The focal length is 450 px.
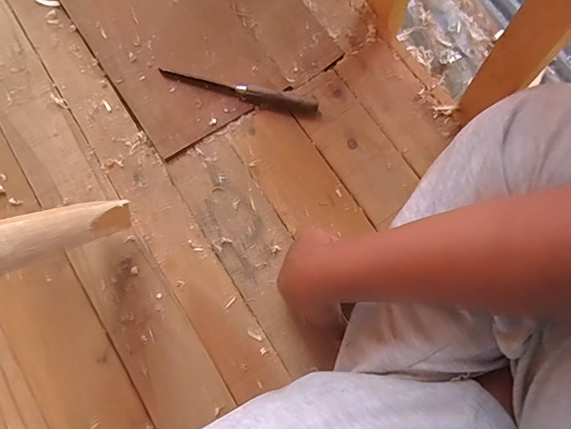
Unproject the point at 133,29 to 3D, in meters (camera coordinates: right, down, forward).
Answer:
(-0.212, -0.259, 0.627)

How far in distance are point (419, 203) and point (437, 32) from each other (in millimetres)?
928

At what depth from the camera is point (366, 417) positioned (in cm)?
36.1

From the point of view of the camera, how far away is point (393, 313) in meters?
0.406

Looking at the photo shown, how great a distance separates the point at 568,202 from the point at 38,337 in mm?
533

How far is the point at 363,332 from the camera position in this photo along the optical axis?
43.0 cm

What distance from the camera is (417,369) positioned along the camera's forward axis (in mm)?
384

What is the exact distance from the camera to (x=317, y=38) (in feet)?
2.050

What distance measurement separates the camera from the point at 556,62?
1250 mm

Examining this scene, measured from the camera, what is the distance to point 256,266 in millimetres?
536

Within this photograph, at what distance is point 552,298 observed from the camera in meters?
0.308

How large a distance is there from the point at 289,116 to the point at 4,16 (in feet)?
1.431

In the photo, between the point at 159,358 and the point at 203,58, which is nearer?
the point at 159,358

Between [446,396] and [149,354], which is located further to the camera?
[149,354]

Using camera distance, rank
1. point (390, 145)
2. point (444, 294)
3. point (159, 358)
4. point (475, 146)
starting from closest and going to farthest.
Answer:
point (444, 294) → point (475, 146) → point (159, 358) → point (390, 145)

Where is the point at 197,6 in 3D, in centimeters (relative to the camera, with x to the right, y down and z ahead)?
(-12.6, -29.6, 64.0)

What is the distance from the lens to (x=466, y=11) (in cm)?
119.4

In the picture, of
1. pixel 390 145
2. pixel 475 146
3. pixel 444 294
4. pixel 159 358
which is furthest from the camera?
pixel 390 145

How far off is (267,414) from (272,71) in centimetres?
43.0

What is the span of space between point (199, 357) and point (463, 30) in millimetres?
1093

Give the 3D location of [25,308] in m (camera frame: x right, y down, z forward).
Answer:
(-0.301, 0.109, 0.521)

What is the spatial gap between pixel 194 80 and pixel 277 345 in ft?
1.183

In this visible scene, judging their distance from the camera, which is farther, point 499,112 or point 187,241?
point 187,241
